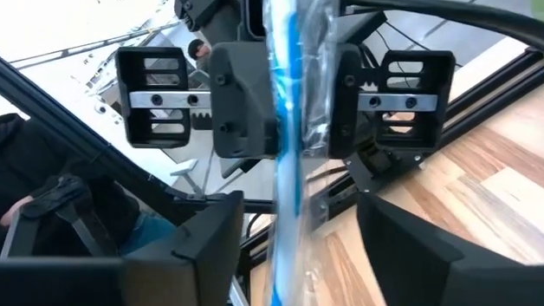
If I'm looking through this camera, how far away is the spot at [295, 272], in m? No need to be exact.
Approx. 0.10 m
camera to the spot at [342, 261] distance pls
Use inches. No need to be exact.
Approx. 19 in
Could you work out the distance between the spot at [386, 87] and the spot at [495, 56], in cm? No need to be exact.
Approx. 56 cm
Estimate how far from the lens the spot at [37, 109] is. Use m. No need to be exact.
Approx. 0.42 m
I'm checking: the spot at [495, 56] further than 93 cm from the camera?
No
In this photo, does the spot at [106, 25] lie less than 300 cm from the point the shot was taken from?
No
